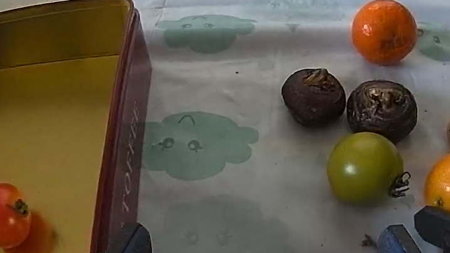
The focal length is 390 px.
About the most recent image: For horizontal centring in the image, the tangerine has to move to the left.
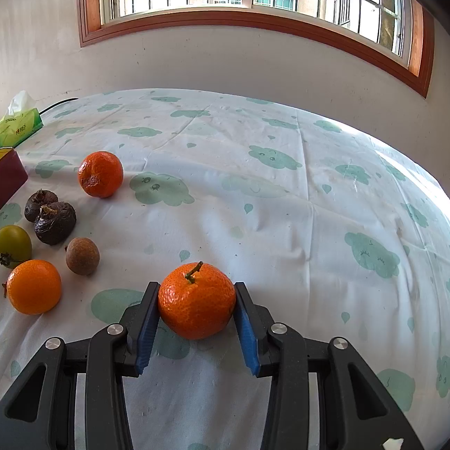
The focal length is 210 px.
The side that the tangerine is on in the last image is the left.
